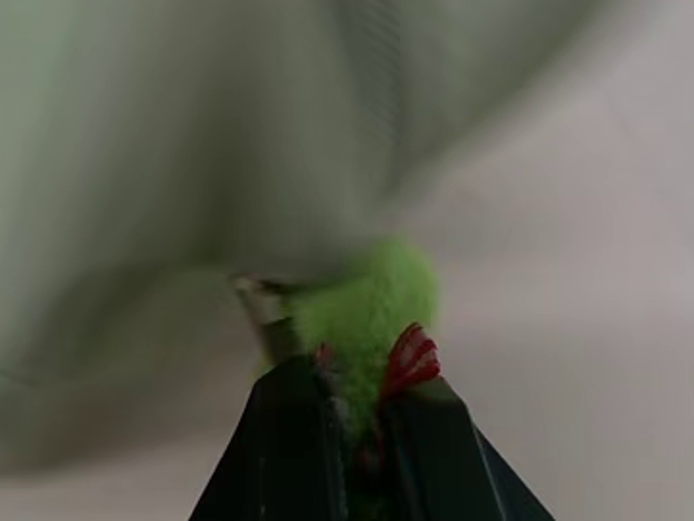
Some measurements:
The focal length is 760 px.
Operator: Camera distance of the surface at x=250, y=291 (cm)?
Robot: 8.9cm
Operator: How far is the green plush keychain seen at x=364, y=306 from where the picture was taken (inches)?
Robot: 3.3in
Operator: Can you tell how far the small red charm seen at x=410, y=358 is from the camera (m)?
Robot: 0.083m
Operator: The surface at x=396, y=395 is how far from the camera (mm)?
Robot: 80mm
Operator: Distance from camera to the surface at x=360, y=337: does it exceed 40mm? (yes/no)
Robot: yes
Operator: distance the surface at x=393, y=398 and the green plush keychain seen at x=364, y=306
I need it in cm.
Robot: 1.1cm
